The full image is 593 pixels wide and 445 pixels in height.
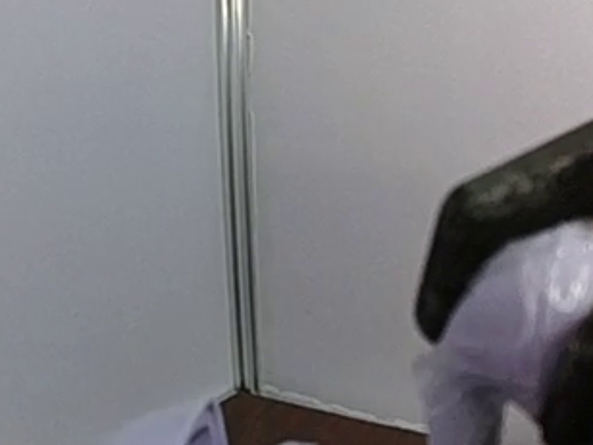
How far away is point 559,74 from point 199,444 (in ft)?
2.287

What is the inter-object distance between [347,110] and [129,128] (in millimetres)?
273

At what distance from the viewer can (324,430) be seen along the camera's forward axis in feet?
2.525

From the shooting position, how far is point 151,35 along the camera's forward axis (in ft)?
2.523

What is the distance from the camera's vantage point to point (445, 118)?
0.752 metres

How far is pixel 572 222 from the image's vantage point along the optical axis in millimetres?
55

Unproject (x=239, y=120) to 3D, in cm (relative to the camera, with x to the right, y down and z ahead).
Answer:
(-7.9, -14.3, 89.6)

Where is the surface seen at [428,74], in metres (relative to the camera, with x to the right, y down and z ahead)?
(0.157, -0.179, 0.756)

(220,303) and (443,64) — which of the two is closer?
(443,64)

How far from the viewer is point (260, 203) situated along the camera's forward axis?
2.998 feet

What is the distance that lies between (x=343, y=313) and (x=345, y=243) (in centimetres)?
9.5

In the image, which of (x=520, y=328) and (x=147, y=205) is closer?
(x=520, y=328)

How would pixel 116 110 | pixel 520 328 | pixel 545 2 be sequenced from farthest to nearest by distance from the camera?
pixel 116 110
pixel 545 2
pixel 520 328

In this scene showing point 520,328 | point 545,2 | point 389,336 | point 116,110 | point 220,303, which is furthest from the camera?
point 220,303

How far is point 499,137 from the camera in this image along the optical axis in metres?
0.720

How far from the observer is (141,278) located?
2.535 ft

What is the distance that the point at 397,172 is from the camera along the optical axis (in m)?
0.795

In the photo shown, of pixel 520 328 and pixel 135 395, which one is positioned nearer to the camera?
pixel 520 328

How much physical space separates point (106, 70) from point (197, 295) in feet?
1.064

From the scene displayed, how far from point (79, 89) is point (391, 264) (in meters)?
0.433

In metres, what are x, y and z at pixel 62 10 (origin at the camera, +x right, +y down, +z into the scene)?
(-0.252, -0.234, 0.651)

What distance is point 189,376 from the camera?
33.52 inches

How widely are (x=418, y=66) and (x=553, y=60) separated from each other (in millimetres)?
164
